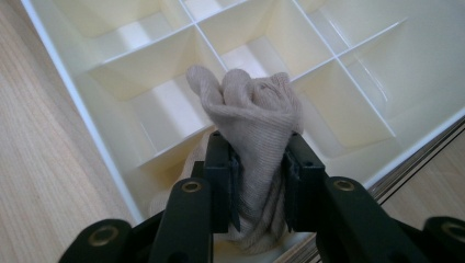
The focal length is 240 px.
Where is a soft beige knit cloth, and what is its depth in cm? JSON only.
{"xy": [256, 125], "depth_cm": 8.0}
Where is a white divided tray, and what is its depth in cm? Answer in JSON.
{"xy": [265, 33], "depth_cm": 19.2}
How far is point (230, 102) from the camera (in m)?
0.09
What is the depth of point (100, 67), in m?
0.12
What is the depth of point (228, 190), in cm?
7.3
